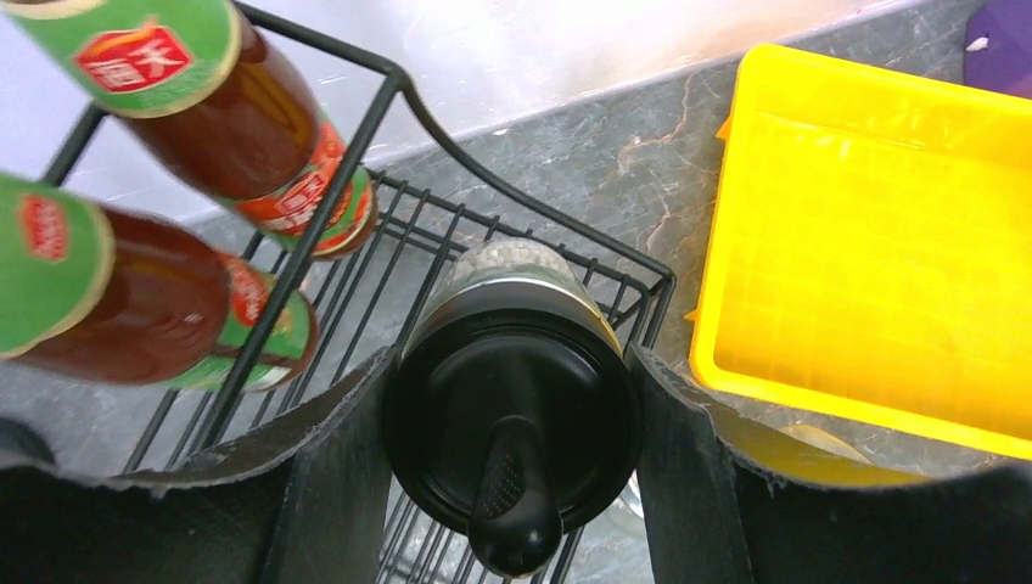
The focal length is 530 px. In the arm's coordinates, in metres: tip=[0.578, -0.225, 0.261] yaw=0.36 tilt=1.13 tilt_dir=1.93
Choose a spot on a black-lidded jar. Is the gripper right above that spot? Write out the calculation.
Black-lidded jar: pixel (514, 404)
Spot straight below the gripper: (516, 361)
Error right in the picture ≈ 0.000 m
Error up in the picture ≈ -0.014 m
Picture right, in the arm's axes = (cos(yaw), sin(yaw)) = (cos(0.36), sin(0.36)) = (0.936, 0.352)
Picture up, in the arm's axes = (-sin(yaw), cos(yaw)) = (-0.352, 0.936)
Move = error right × picture right + error up × picture up = 0.000 × (0.936, 0.352) + (-0.014) × (-0.352, 0.936) = (0.005, -0.013) m
Goal = tip + move = (0.578, -0.225) + (0.005, -0.013) = (0.583, -0.238) m
Length of the move = √(0.005² + (-0.013)²) = 0.014 m
Lined up (within 0.02 m)? 0.014 < 0.02, so yes
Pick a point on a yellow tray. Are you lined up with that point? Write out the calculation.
Yellow tray: pixel (862, 316)
Spot straight below the gripper: (516, 361)
Error right in the picture ≈ 0.256 m
Error up in the picture ≈ 0.061 m
Picture right, in the arm's axes = (cos(yaw), sin(yaw)) = (cos(0.36), sin(0.36)) = (0.936, 0.352)
Picture up, in the arm's axes = (-sin(yaw), cos(yaw)) = (-0.352, 0.936)
Move = error right × picture right + error up × picture up = 0.256 × (0.936, 0.352) + 0.061 × (-0.352, 0.936) = (0.218, 0.147) m
Goal = tip + move = (0.578, -0.225) + (0.218, 0.147) = (0.796, -0.078) m
Length of the move = √(0.218² + 0.147²) = 0.263 m
Lined up (within 0.02 m)? 0.263 ≥ 0.02, so no
